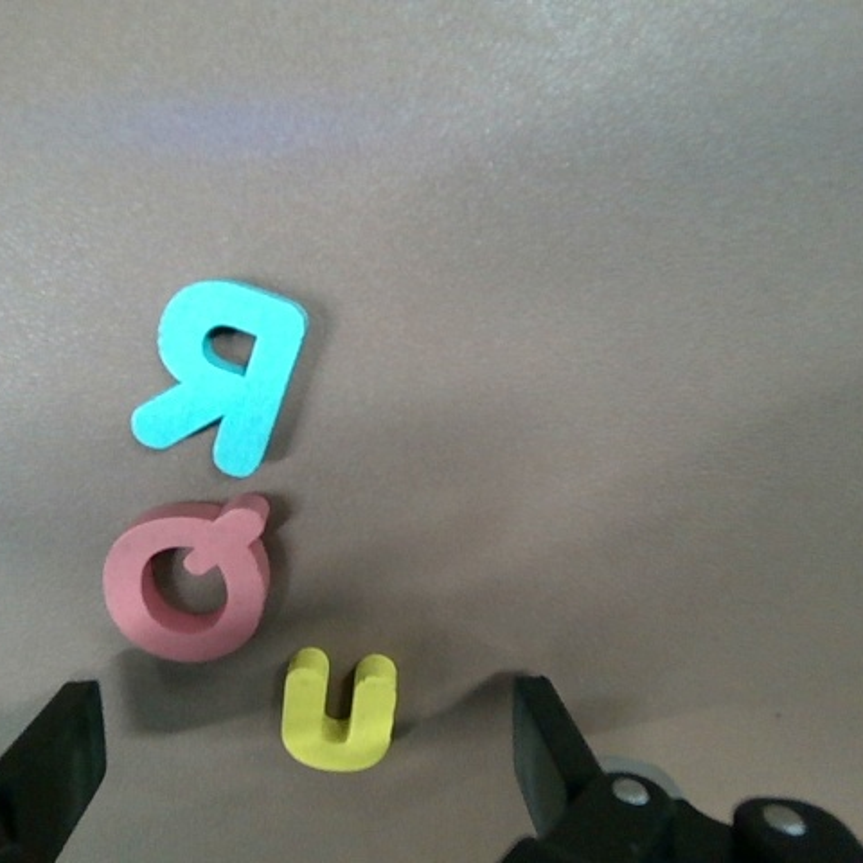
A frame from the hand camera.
[INFO] finger alignment to the teal letter at (216, 391): left 0.6 inches; up 2.8 inches
